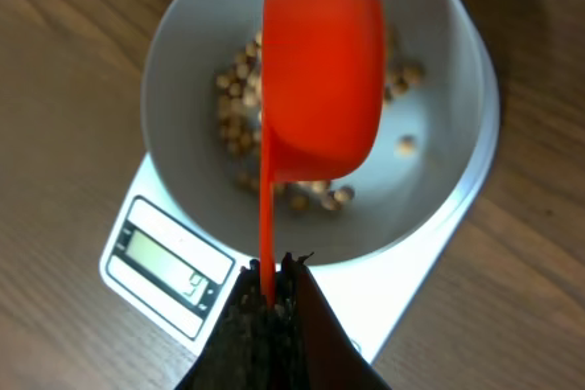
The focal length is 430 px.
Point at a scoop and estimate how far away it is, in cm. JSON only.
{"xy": [324, 17], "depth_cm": 10.1}
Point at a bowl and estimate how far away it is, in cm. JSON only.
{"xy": [403, 185], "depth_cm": 16.9}
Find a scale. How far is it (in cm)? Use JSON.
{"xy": [168, 266], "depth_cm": 23.3}
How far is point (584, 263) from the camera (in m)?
0.19
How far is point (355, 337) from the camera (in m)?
0.20
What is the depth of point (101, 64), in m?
0.27
